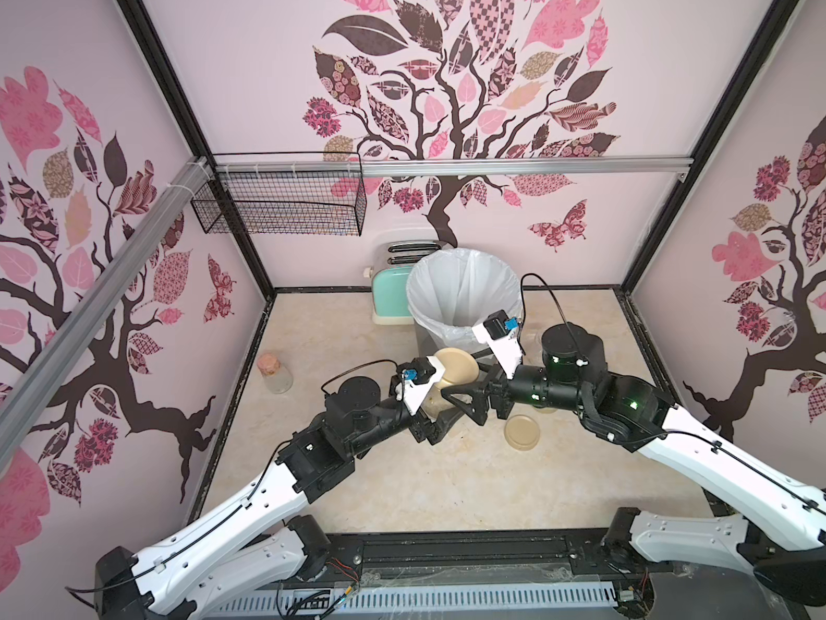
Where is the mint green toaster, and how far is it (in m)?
(390, 279), 1.025 m
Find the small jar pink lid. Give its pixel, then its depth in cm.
(276, 375), 93.8 cm
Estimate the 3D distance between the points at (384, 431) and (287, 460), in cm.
13.7
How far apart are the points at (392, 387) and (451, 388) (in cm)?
12.2
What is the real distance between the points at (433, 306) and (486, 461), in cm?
39.6
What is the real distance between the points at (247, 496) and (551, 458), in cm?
66.7
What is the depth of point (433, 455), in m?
0.895
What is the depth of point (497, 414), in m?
0.545
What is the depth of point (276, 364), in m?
0.926
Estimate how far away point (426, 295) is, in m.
0.942
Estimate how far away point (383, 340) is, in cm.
110.5
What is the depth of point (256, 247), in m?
1.133
